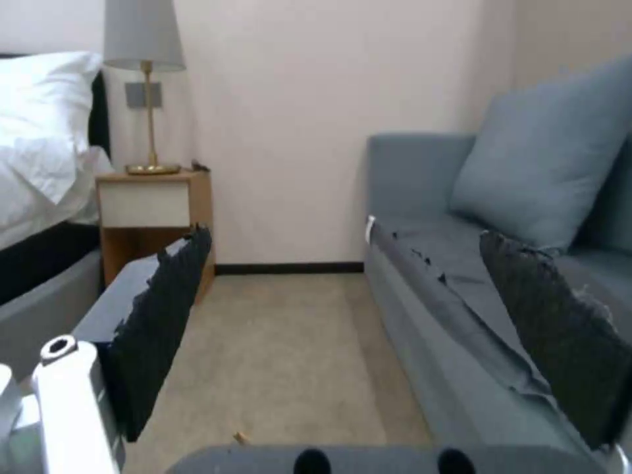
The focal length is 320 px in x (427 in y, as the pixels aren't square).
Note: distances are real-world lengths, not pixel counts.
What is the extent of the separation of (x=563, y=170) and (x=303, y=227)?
1.15 meters

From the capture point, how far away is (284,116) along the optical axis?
65.88 inches

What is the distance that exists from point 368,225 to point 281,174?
0.55 meters

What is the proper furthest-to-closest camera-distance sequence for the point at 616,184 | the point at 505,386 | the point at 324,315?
the point at 324,315 → the point at 616,184 → the point at 505,386

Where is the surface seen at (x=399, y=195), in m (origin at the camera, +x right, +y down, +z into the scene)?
(0.415, -0.155, 1.579)

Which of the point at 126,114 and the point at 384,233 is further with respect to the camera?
the point at 126,114

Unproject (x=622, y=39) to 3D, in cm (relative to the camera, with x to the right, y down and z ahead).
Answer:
(107.9, -52.4, 112.3)

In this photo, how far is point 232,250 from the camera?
1.75m

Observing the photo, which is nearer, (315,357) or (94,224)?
(315,357)

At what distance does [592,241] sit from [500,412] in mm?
865

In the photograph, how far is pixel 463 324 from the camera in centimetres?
62.3

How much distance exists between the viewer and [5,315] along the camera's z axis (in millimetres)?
920

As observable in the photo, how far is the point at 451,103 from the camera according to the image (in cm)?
169.1

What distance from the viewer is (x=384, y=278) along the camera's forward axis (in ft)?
3.90

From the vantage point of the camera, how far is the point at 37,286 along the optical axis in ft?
3.53

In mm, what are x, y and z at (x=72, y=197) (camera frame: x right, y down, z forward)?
(-883, -110, 1150)

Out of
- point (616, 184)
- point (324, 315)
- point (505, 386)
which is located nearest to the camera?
point (505, 386)

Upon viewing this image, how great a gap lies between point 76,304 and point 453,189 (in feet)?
5.37

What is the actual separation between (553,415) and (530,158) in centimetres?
88.9

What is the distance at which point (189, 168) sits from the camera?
5.314 feet

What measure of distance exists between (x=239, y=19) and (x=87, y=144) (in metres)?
0.83

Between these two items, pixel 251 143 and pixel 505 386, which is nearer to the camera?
pixel 505 386

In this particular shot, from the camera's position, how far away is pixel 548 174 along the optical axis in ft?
3.30
